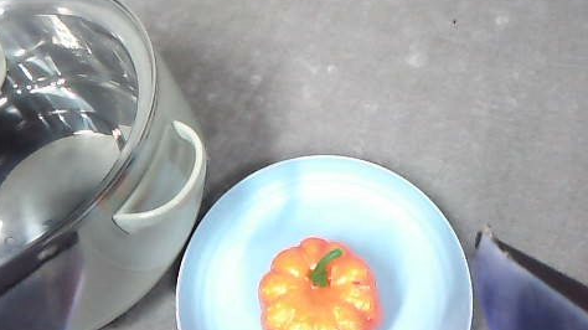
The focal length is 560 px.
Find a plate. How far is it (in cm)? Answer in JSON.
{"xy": [408, 252], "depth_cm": 40.4}
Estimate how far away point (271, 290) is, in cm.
35.0
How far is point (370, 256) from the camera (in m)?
0.408
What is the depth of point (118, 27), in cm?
38.9
